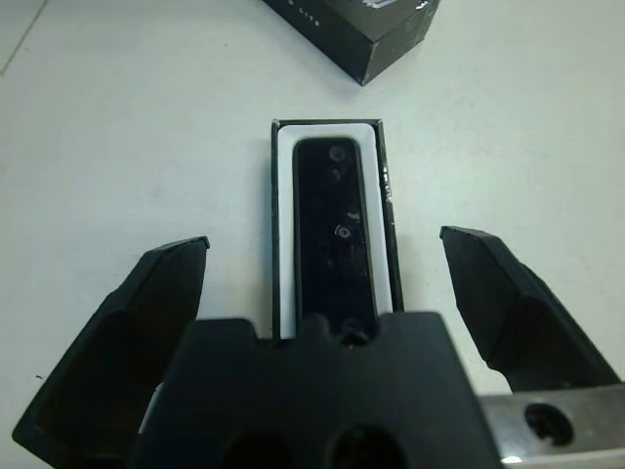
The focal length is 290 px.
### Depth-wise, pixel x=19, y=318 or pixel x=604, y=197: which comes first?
pixel x=19, y=318

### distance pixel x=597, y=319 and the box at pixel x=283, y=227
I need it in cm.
15.3 cm

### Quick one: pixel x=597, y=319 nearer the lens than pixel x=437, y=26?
yep

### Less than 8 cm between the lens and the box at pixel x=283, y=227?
nope

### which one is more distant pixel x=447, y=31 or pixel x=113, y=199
pixel x=447, y=31

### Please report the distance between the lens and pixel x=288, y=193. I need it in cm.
11.7 cm

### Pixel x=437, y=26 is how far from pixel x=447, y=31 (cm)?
0.7 cm

